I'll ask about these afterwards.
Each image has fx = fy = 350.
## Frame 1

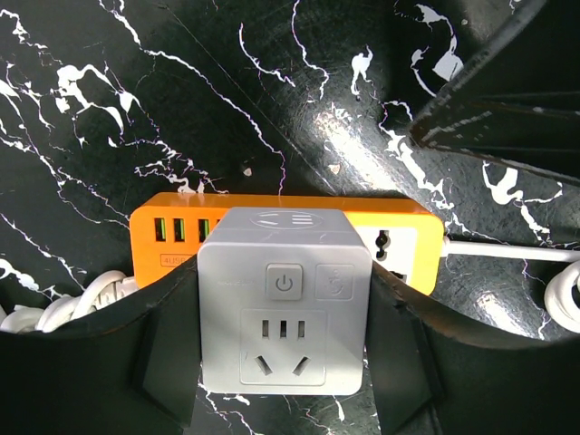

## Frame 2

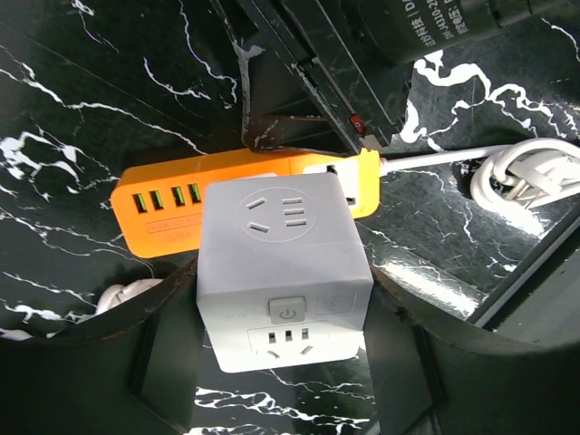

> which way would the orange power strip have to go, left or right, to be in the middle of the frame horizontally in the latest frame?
Right.
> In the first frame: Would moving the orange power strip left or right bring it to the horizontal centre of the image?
Right.
